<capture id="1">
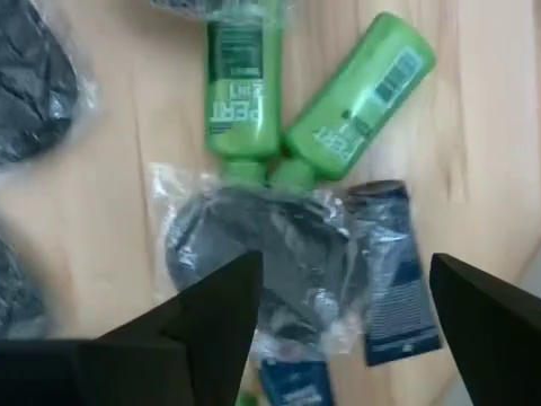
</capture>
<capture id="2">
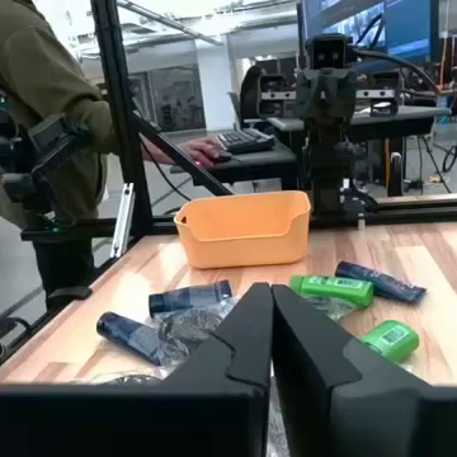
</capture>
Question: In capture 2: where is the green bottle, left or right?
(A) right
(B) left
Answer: (A) right

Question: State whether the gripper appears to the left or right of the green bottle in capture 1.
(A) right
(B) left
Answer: (B) left

